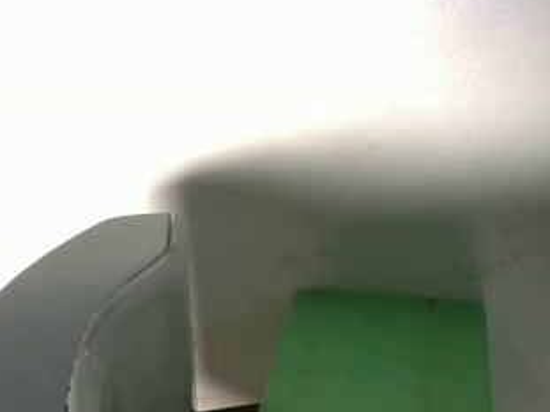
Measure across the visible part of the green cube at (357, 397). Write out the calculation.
Real span ≈ 3.9 cm
Edges: (266, 390), (491, 409)
Apparent span = √((491 − 266)² + (409 − 390)²) = 226 px
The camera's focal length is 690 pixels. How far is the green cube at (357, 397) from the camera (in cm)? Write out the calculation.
Depth = focal length × real span / apparent span = 690 × 3.9 / 226 = 11.9 cm
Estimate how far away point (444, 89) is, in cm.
11.9
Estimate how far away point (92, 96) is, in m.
0.14
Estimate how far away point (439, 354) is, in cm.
13.2
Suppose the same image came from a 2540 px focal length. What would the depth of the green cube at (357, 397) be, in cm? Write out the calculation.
Depth = focal length × real span / apparent span = 2540 × 3.9 / 226 = 43.8 cm
